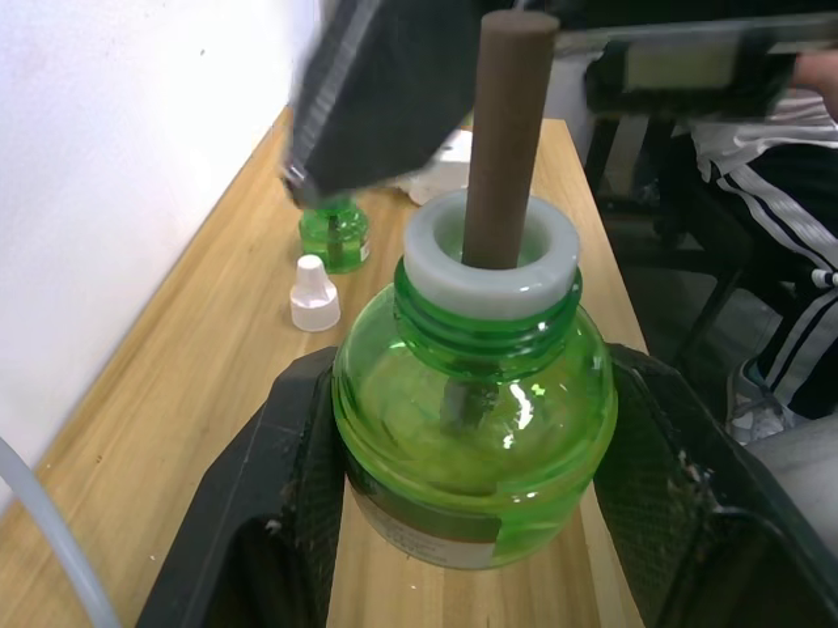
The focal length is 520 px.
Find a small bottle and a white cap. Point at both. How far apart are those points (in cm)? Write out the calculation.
Small bottle: pixel (472, 431), depth ≈ 6.6 cm
White cap: pixel (314, 292), depth ≈ 28.8 cm
Offset in the image plane ≈ 7.0 cm
Depth offset = 28.8 − 6.6 = 22.2 cm
Total distance = √(offset in the image plane² + depth offset²) = √(7.0² + 22.2²) = 23.3 cm
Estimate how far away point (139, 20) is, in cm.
27.7
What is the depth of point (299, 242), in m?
0.359
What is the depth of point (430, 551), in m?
0.075
